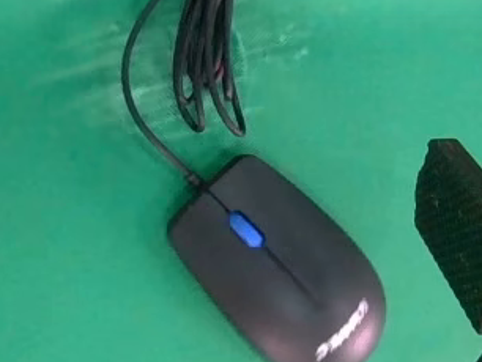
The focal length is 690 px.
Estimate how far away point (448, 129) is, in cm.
33.3
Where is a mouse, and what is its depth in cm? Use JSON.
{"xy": [281, 269], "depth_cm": 29.0}
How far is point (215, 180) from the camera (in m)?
0.30
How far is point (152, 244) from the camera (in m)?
0.30
